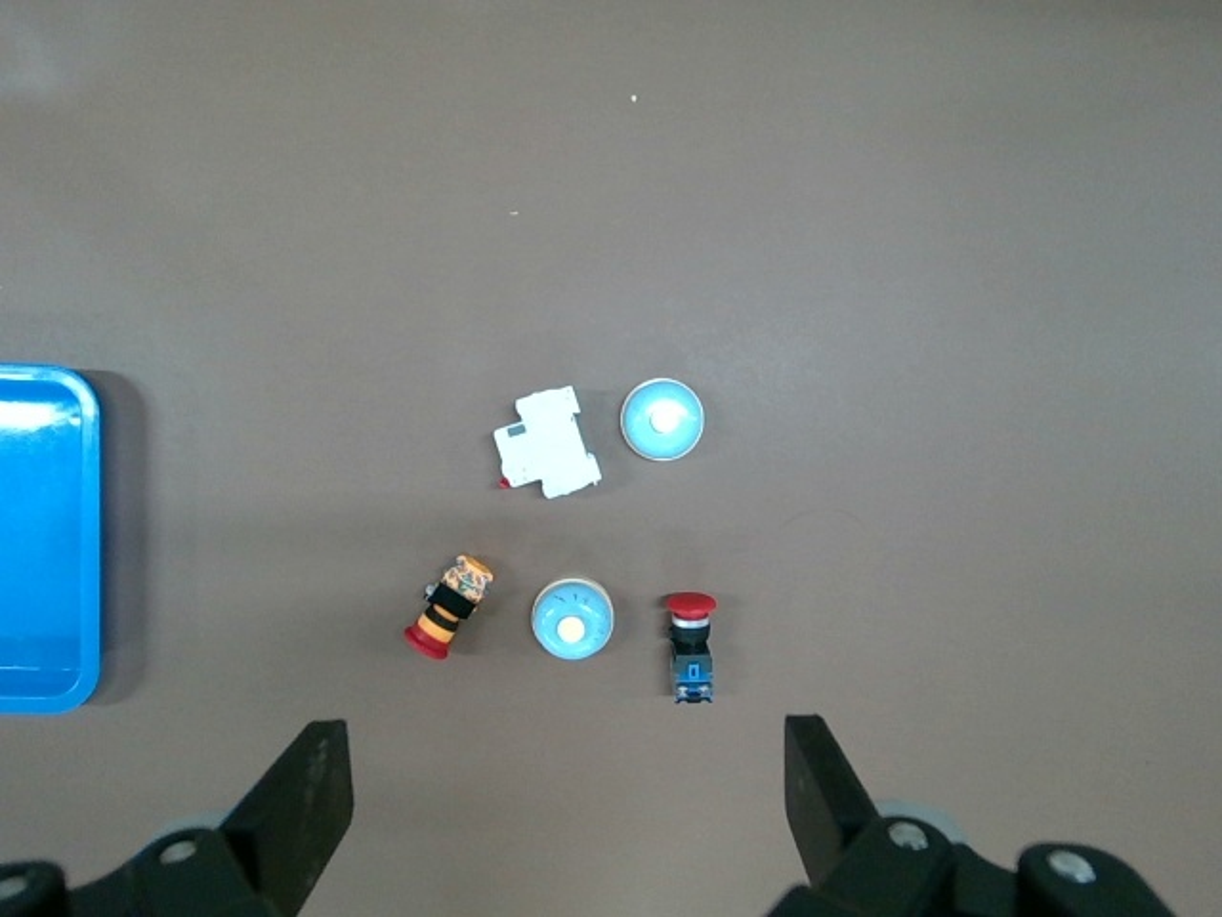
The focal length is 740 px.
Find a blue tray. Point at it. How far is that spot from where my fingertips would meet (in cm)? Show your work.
Where the fingertips would meet: pixel (566, 730), depth: about 16.4 cm
Blue tray: pixel (48, 405), depth: about 57.0 cm
Forward = object depth - fingertip depth = 57.0 - 16.4 = 40.6 cm
Right of the fingertips: about -43.1 cm
Down from the fingertips: about -10.3 cm
Straight-line distance = sqrt(forward^2 + right^2 + down^2) = sqrt(40.6^2 + (-43.1)^2 + (-10.3)^2) = 60.1 cm
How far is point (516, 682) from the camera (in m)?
0.591
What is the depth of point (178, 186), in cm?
56.7
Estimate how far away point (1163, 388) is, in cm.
58.3
